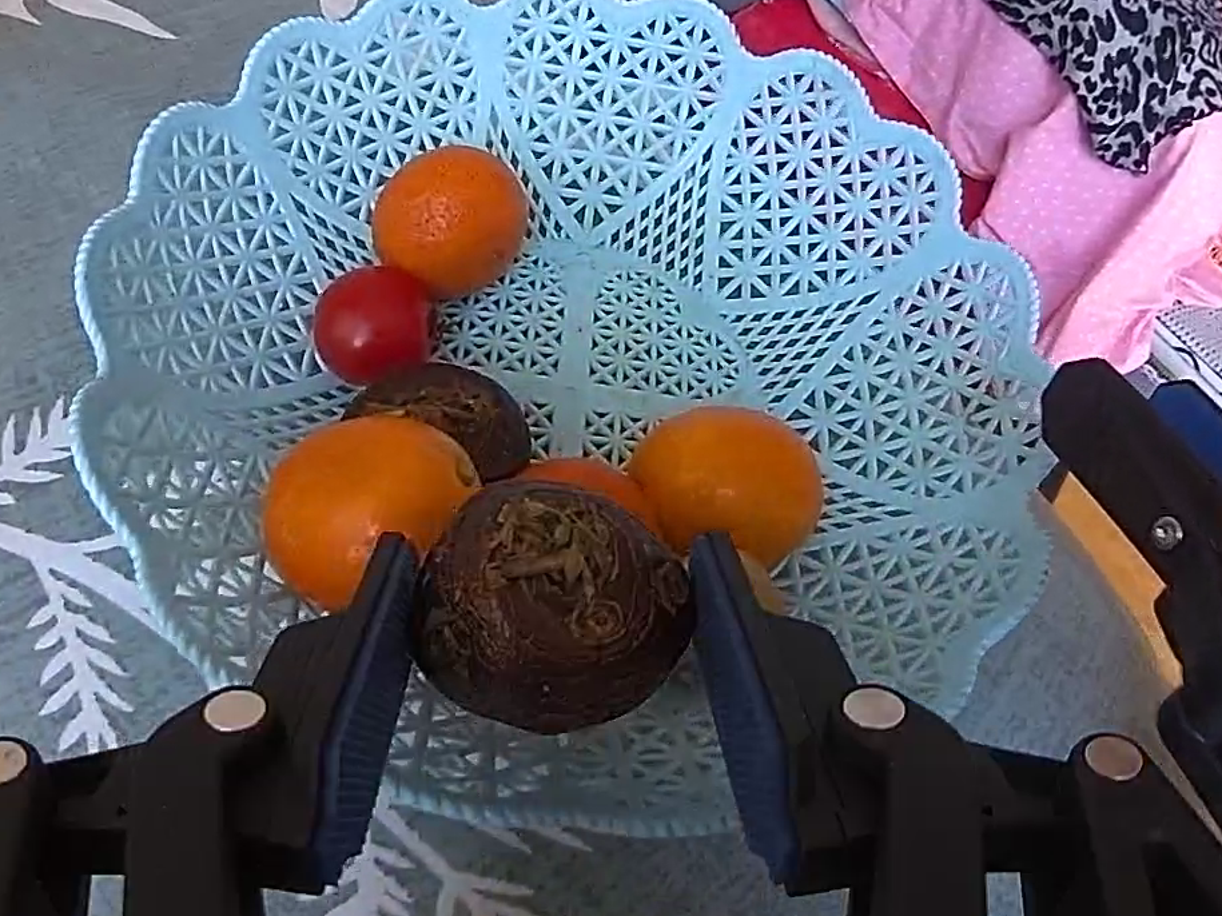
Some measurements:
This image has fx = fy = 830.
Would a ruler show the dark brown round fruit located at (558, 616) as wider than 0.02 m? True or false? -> true
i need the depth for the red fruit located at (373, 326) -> 0.185 m.
